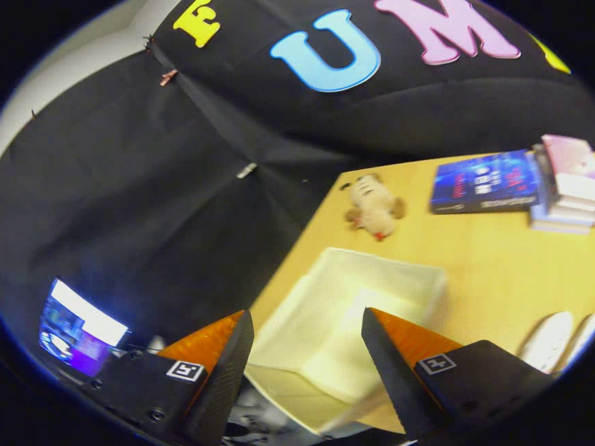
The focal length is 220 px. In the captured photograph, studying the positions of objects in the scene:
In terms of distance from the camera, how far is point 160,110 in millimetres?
832

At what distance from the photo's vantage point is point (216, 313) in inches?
34.00

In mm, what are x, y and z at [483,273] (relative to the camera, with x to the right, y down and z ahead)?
(331, 104, 291)

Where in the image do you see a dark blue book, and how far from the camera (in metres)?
(486, 181), 0.361 metres

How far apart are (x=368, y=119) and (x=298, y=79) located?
298 mm

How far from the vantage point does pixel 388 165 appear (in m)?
0.760

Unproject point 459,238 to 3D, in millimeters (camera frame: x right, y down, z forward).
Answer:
(335, 37, 379)

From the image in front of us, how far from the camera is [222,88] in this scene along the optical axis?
80.4 cm

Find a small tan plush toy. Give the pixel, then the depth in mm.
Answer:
[372, 207], 540 mm

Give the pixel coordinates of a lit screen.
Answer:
(77, 331)

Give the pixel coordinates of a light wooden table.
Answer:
(499,269)

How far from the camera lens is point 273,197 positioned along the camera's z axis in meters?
1.081

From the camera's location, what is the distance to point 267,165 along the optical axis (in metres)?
1.030

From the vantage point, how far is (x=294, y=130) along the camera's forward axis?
2.859ft

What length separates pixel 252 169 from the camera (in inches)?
40.66

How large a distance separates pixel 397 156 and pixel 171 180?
928 millimetres

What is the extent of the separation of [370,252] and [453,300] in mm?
254

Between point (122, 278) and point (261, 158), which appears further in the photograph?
point (261, 158)

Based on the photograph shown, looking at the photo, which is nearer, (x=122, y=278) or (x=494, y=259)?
(x=494, y=259)

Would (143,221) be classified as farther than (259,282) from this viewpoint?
No

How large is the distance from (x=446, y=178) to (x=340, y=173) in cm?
53.9
